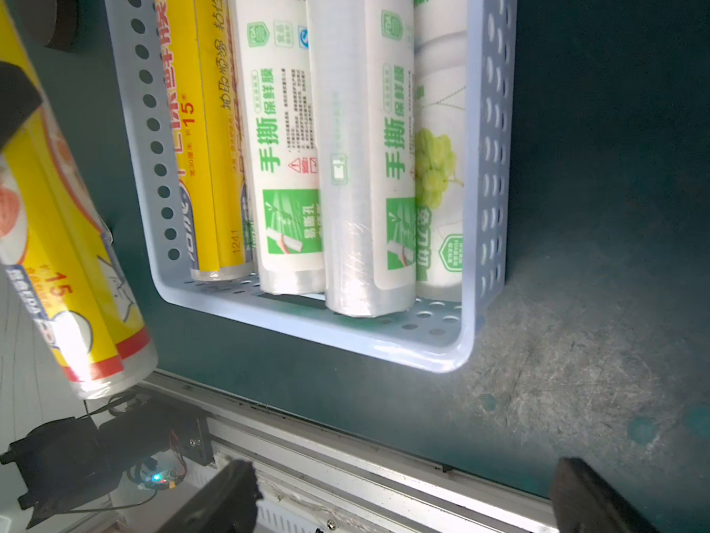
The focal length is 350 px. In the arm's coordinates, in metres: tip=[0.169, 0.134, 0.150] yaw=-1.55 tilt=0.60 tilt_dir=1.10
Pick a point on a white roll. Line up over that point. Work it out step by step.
White roll: at (361, 9)
Going straight down, the gripper lands at: (525, 334)
Gap right in the picture ≈ -0.055 m
Gap up in the picture ≈ 0.142 m
Picture right, in the arm's axes = (cos(yaw), sin(yaw)) = (cos(-1.55), sin(-1.55)) = (0.021, -1.000)
Picture up, in the arm's axes = (-sin(yaw), cos(yaw)) = (1.000, 0.021)
Move = gap right × picture right + gap up × picture up = -0.055 × (0.021, -1.000) + 0.142 × (1.000, 0.021) = (0.141, 0.058) m
New position = tip + move = (0.169, 0.134) + (0.141, 0.058) = (0.310, 0.192) m
Length of the move = √(0.141² + 0.058²) = 0.152 m
Already lined up (within 0.02 m)? 0.152 ≥ 0.02, so no
